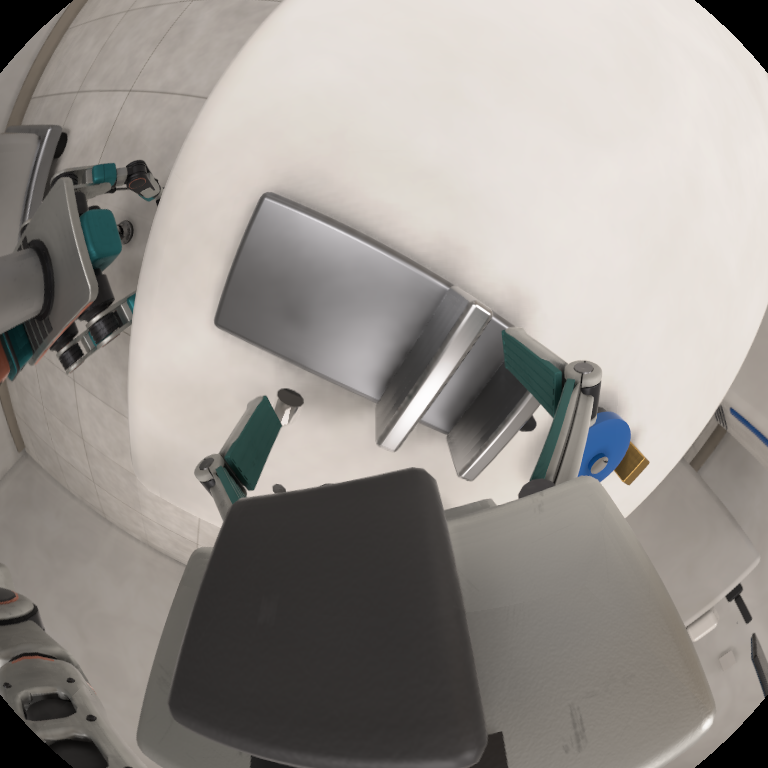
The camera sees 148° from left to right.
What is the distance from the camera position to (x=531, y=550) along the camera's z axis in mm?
39

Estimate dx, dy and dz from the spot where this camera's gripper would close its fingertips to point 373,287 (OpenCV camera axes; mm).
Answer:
(-9, -73, 53)

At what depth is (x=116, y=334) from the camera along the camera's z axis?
485mm

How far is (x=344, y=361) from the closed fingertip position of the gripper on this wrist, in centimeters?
9.0

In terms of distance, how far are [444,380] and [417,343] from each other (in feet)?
0.168

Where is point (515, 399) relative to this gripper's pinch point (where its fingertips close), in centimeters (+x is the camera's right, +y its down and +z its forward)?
(10.2, 1.4, 4.3)

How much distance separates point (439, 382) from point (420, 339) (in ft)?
0.165

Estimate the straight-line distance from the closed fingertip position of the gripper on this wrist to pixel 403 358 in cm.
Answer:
8.5

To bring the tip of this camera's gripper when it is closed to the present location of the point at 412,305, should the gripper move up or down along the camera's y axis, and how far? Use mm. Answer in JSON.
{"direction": "up", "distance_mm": 61}

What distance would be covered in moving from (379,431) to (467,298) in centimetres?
11.7

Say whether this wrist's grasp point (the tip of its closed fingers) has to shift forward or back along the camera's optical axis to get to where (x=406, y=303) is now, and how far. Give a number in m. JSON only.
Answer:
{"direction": "forward", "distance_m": 0.059}

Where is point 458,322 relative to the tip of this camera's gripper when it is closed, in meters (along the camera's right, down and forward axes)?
(0.046, -0.036, 0.008)

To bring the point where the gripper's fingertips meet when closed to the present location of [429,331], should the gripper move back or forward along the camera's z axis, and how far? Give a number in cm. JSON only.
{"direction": "forward", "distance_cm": 4.9}

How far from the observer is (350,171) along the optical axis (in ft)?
0.651

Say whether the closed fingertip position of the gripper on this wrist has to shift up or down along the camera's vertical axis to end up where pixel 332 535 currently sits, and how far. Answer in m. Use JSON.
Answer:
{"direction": "down", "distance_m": 0.019}

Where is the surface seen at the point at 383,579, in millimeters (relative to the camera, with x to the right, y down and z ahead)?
(0, 18, 24)

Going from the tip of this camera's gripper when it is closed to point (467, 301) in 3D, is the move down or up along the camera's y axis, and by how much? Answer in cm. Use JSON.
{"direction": "up", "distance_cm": 5.0}

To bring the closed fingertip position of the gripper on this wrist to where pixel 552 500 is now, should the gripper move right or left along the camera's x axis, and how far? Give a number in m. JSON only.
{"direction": "right", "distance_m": 0.030}

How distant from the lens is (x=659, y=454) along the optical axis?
373 mm

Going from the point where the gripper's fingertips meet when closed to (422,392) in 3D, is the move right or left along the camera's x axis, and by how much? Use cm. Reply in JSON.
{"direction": "right", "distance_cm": 2.6}
